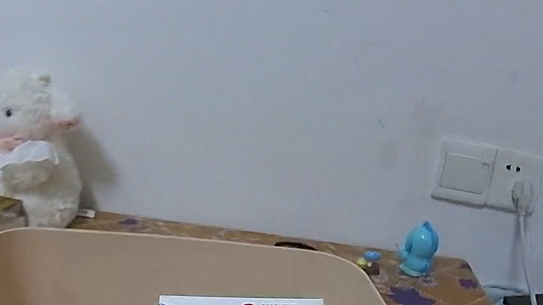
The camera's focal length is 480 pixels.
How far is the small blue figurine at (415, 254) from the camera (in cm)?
61.5
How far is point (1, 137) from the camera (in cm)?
56.5
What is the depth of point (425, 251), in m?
0.572
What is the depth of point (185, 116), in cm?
64.1
